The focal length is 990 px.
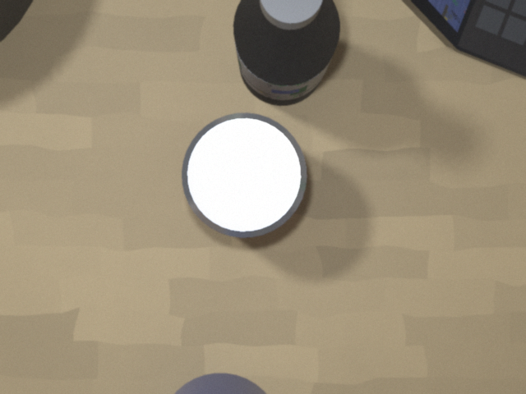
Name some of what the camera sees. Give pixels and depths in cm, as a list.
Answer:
- can (244,175): 57.8 cm

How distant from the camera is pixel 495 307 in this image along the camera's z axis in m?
0.69

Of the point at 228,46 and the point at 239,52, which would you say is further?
the point at 228,46

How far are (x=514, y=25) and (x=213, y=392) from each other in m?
0.32

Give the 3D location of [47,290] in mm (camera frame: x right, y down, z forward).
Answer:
(-150, 65, 688)

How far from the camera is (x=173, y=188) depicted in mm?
688

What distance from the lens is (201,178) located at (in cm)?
57.8

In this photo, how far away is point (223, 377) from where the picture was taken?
26.26 inches

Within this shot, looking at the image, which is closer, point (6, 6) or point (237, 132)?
point (237, 132)

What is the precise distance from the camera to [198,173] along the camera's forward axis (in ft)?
1.90

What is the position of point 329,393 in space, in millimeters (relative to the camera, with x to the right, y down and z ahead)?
(47, 137, 687)

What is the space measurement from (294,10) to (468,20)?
0.838ft

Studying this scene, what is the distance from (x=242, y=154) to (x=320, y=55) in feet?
0.26

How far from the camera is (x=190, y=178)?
578mm

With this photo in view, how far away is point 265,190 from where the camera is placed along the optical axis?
0.58m

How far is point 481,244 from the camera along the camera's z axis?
0.69 m

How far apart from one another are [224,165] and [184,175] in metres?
0.03

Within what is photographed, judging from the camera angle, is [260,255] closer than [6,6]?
No
